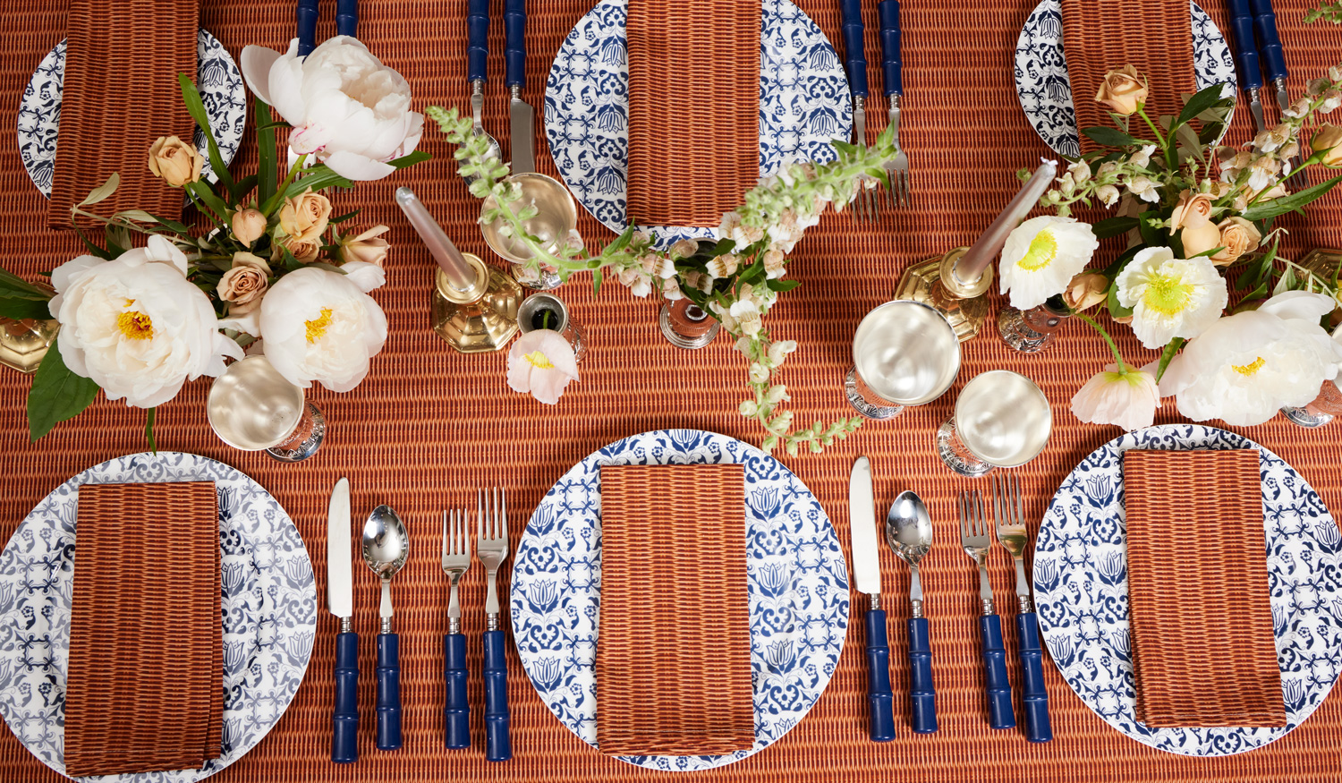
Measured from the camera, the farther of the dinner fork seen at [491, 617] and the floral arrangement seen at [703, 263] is the dinner fork.
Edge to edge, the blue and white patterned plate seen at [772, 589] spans 276 millimetres.
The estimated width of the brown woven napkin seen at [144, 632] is 121 millimetres.
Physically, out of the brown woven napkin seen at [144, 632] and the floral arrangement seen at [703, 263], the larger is the floral arrangement.
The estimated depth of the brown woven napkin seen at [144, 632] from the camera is 747 millimetres.
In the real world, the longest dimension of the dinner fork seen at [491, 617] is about 220 millimetres.
